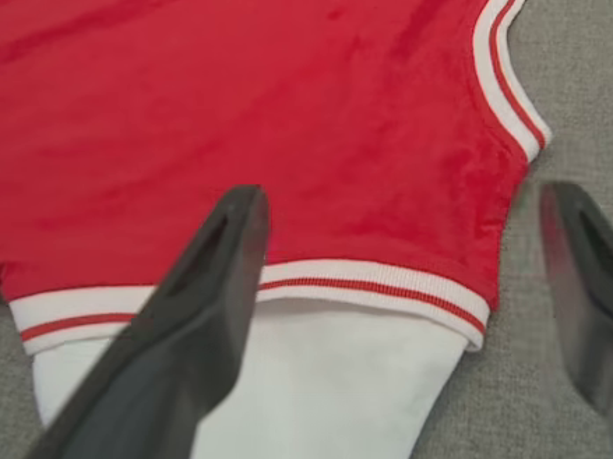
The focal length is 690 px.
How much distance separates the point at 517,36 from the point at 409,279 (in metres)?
0.15

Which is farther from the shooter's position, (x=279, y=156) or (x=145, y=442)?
(x=279, y=156)

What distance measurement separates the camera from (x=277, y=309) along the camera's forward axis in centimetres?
21.5

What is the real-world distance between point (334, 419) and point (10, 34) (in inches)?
10.16

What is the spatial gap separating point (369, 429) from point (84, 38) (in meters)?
0.24

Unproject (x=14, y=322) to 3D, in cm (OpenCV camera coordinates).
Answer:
(-9.6, 3.0, 24.5)

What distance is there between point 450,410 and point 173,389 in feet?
0.44

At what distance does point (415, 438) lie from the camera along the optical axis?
190 mm

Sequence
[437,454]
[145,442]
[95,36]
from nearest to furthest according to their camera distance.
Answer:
[145,442]
[437,454]
[95,36]

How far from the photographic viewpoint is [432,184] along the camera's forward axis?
0.24 meters

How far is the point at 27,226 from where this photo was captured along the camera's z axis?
255 mm

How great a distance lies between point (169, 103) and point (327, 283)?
4.98 inches

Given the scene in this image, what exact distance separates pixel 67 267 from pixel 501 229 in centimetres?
14.3

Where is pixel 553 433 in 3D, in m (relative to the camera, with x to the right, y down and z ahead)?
(0.068, 0.056, 0.190)

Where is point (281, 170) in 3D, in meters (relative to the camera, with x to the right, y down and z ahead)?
(-0.009, -0.022, 0.260)

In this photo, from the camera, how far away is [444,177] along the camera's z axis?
0.24 meters

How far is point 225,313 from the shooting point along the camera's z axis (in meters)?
0.09

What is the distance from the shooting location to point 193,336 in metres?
0.09

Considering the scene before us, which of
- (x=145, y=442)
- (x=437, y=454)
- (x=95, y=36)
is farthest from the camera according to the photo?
(x=95, y=36)

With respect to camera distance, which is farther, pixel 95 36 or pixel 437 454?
pixel 95 36

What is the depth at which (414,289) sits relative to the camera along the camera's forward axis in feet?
0.67

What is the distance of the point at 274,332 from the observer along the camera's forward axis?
0.21m
